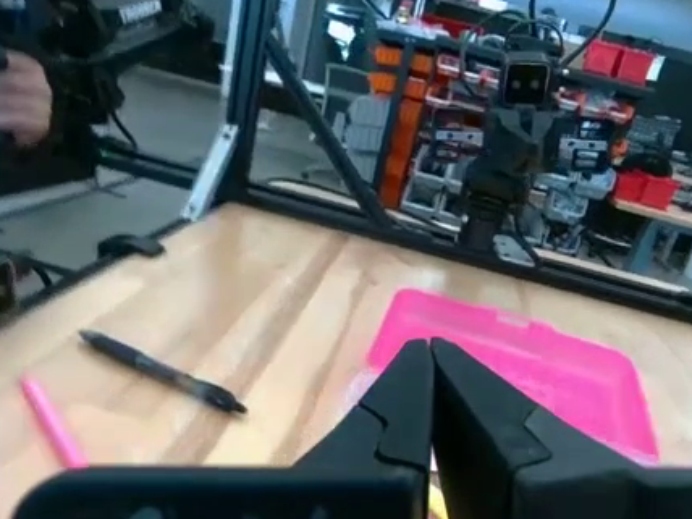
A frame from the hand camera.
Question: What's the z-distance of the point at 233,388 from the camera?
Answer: The camera is 37.3 cm from the point at 233,388.

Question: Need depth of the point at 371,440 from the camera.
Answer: Looks like 6.3 cm.

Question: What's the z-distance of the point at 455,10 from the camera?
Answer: I'd estimate 349.5 cm.

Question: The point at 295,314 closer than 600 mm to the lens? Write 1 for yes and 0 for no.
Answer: 1

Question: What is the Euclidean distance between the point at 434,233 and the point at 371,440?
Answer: The distance is about 71.2 cm.

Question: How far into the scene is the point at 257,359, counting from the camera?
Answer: Somewhere near 41.3 cm.

